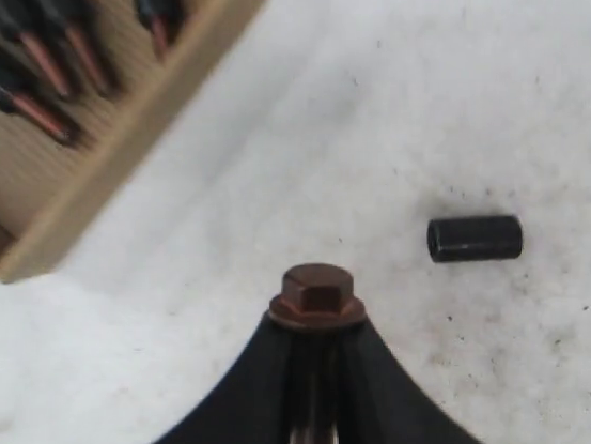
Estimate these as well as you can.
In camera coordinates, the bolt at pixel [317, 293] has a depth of 0.107 m.
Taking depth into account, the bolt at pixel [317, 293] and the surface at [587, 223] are 0.178 m apart.
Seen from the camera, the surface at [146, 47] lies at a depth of 0.238 m.
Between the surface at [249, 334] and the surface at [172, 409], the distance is 0.048 m.
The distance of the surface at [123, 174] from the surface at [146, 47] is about 0.059 m.
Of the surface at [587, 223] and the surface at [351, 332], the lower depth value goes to the surface at [351, 332].
